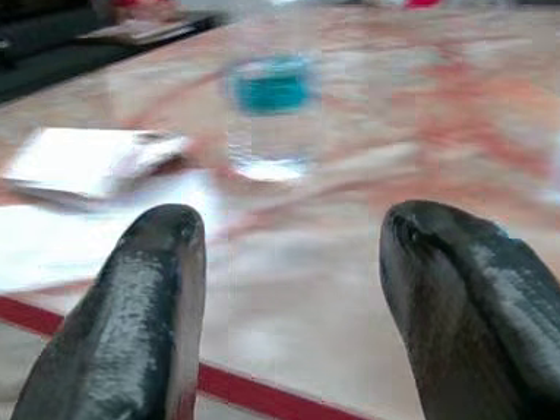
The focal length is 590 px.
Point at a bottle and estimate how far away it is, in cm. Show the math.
Location: (272, 87)
Opposite edges: (233, 54), (309, 51)
Apparent size = sqrt((309 - 233)**2 + (54 - 51)**2) = 76 px
Real size ~ 4.6 cm
Distance = focal length * real size / apparent size = 590 * 4.6 / 76 = 35.7 cm
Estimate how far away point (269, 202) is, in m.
0.336
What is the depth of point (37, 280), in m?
0.286
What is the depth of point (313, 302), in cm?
25.2
